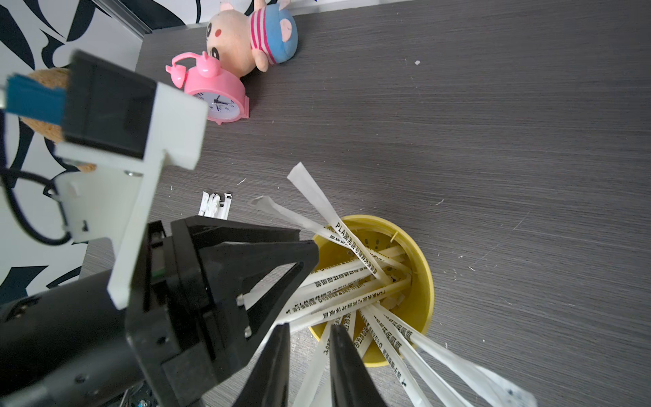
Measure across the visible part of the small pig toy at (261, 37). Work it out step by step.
True size ≈ 15.7 cm
Opposite edges: (206, 42), (297, 34)
Apparent size = √((297 - 206)² + (42 - 34)²) = 91 px
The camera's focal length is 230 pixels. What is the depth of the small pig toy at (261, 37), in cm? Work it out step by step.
Distance = focal length × true size / apparent size = 230 × 15.7 / 91 = 39.7 cm
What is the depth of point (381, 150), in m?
0.357
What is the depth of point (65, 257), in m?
0.595
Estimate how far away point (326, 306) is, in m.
0.206
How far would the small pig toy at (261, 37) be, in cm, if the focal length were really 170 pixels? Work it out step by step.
Distance = focal length × true size / apparent size = 170 × 15.7 / 91 = 29.3 cm
